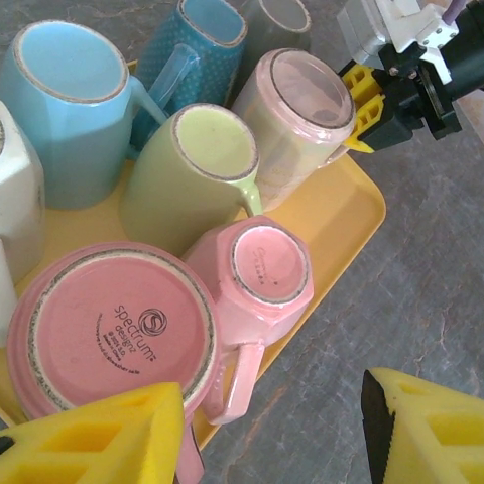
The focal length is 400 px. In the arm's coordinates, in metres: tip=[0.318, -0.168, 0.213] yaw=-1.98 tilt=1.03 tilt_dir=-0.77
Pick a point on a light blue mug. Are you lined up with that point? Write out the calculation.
Light blue mug: pixel (207, 25)
Where the gripper would land if lowered straight down: (118, 425)
Error right in the picture ≈ -0.001 m
Error up in the picture ≈ 0.253 m
Picture right, in the arm's axes = (cos(yaw), sin(yaw)) = (cos(-1.98), sin(-1.98)) = (-0.398, -0.917)
Picture up, in the arm's axes = (-sin(yaw), cos(yaw)) = (0.917, -0.398)
Move = error right × picture right + error up × picture up = -0.001 × (-0.398, -0.917) + 0.253 × (0.917, -0.398) = (0.232, -0.100) m
Target = tip + move = (0.318, -0.168) + (0.232, -0.100) = (0.550, -0.268) m
Length of the move = √(0.232² + (-0.100)²) = 0.253 m
Lined up (within 0.02 m)? 0.253 ≥ 0.02, so no
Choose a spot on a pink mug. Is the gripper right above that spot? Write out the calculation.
Pink mug: pixel (115, 320)
Where the gripper would land if lowered straight down: (118, 425)
Error right in the picture ≈ -0.027 m
Error up in the picture ≈ 0.035 m
Picture right, in the arm's axes = (cos(yaw), sin(yaw)) = (cos(-1.98), sin(-1.98)) = (-0.398, -0.917)
Picture up, in the arm's axes = (-sin(yaw), cos(yaw)) = (0.917, -0.398)
Move = error right × picture right + error up × picture up = -0.027 × (-0.398, -0.917) + 0.035 × (0.917, -0.398) = (0.043, 0.011) m
Target = tip + move = (0.318, -0.168) + (0.043, 0.011) = (0.361, -0.157) m
Length of the move = √(0.043² + 0.011²) = 0.044 m
Lined up (within 0.02 m)? 0.044 ≥ 0.02, so no
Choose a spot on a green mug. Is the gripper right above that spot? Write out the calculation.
Green mug: pixel (192, 182)
Where the gripper would land if lowered straight down: (118, 425)
Error right in the picture ≈ 0.004 m
Error up in the picture ≈ 0.126 m
Picture right, in the arm's axes = (cos(yaw), sin(yaw)) = (cos(-1.98), sin(-1.98)) = (-0.398, -0.917)
Picture up, in the arm's axes = (-sin(yaw), cos(yaw)) = (0.917, -0.398)
Move = error right × picture right + error up × picture up = 0.004 × (-0.398, -0.917) + 0.126 × (0.917, -0.398) = (0.114, -0.054) m
Target = tip + move = (0.318, -0.168) + (0.114, -0.054) = (0.432, -0.222) m
Length of the move = √(0.114² + (-0.054)²) = 0.126 m
Lined up (within 0.02 m)? 0.126 ≥ 0.02, so no
